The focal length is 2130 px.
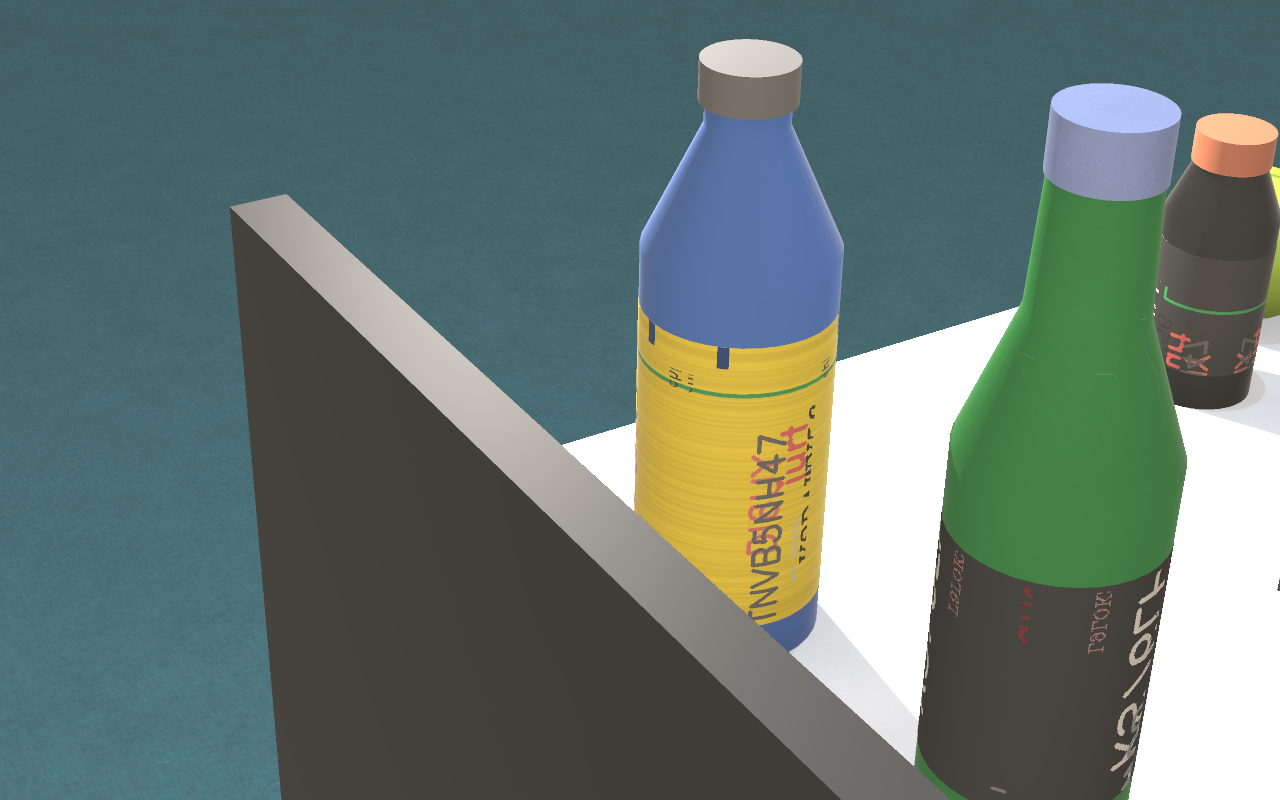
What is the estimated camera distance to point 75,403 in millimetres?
2563

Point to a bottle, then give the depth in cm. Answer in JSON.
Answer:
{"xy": [1217, 261], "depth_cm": 80.2}

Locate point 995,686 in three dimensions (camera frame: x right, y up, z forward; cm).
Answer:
(9.2, -7.4, 55.1)

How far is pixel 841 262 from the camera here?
63.9 cm

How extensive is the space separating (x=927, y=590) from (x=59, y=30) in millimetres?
3180

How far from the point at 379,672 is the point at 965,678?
21.3 centimetres

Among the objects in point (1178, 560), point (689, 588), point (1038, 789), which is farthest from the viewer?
point (1178, 560)

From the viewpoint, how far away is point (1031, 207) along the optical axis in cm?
309.1

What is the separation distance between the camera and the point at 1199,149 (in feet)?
2.61

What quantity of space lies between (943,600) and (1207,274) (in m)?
0.30

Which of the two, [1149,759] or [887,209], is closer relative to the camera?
[1149,759]

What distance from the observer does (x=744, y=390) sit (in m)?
0.64

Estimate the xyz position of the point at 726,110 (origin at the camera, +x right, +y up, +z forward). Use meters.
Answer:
(0.025, 0.083, 0.609)

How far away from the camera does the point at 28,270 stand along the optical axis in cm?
286.1

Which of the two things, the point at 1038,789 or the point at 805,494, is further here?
the point at 805,494

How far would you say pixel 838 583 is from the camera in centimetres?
72.8

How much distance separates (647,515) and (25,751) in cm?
148.4

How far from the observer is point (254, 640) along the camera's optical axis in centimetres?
216.4
